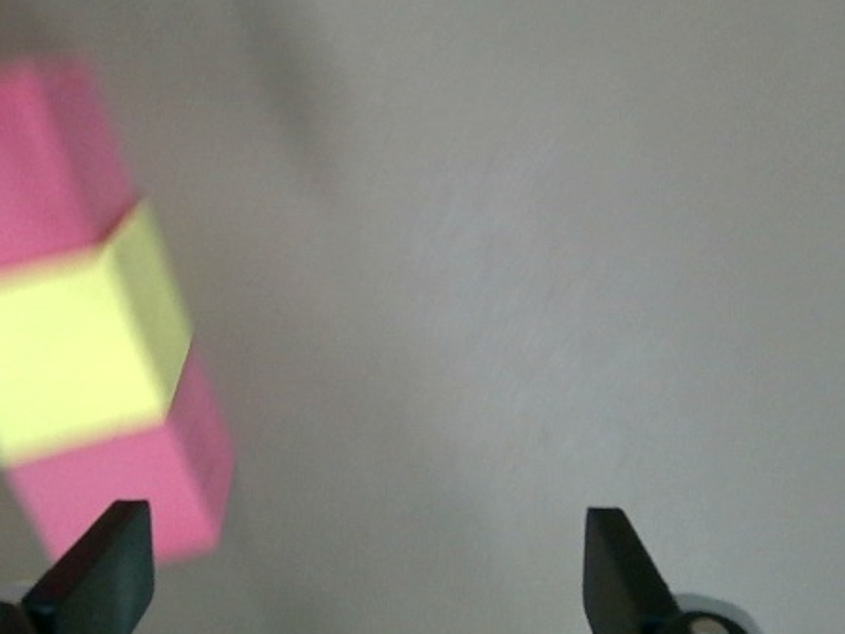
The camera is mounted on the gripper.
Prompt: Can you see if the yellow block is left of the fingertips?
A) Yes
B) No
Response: A)

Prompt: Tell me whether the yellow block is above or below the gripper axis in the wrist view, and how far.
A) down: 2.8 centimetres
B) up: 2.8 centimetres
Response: B)

